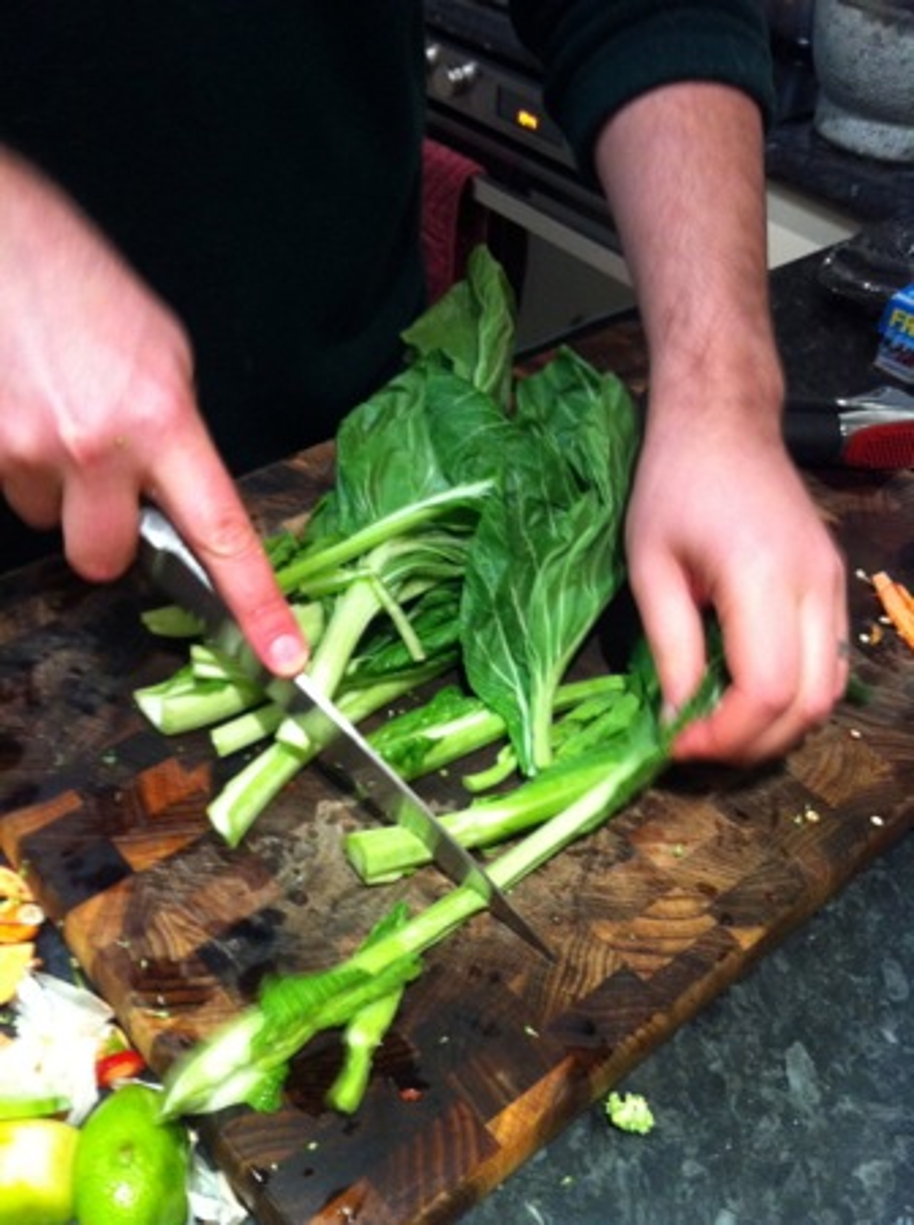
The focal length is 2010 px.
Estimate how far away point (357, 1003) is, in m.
0.82
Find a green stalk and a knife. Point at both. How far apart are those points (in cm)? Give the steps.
Green stalk: at (382, 959), depth ~ 84.1 cm
Knife: at (319, 709), depth ~ 86.9 cm
Difference in the image plane ~ 10.7 cm
Depth difference = 86.9 - 84.1 = 2.8 cm
Straight-line distance = sqrt(difference in the image plane**2 + depth difference**2) = sqrt(10.7**2 + 2.8**2) = 11.1 cm
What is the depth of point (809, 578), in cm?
86.6
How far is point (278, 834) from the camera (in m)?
0.91
